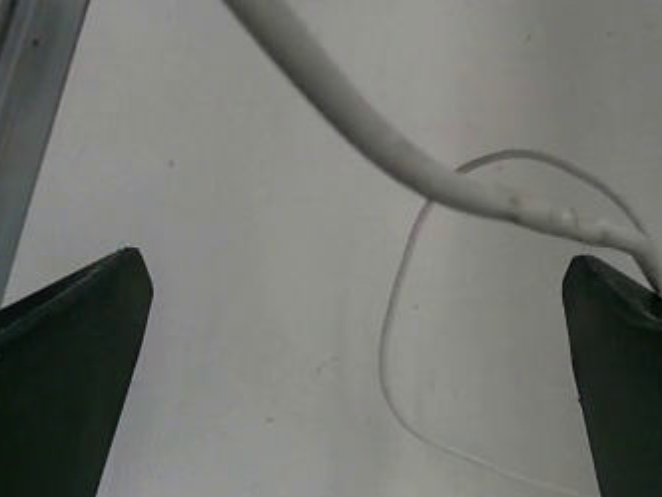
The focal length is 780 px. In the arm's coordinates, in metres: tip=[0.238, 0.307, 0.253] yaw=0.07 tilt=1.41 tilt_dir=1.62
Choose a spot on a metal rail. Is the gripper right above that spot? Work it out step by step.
Metal rail: pixel (18, 16)
Spot straight below the gripper: (306, 481)
Offset right in the picture ≈ -0.184 m
Offset up in the picture ≈ 0.252 m
Picture right, in the arm's axes = (cos(yaw), sin(yaw)) = (cos(0.07), sin(0.07)) = (0.998, 0.070)
Picture up, in the arm's axes = (-sin(yaw), cos(yaw)) = (-0.070, 0.998)
Move = offset right × picture right + offset up × picture up = -0.184 × (0.998, 0.070) + 0.252 × (-0.070, 0.998) = (-0.201, 0.239) m
Target = tip + move = (0.238, 0.307) + (-0.201, 0.239) = (0.037, 0.546) m
Distance to move = √((-0.201)² + 0.239²) = 0.312 m
Lined up (within 0.02 m)? 0.312 ≥ 0.02, so no
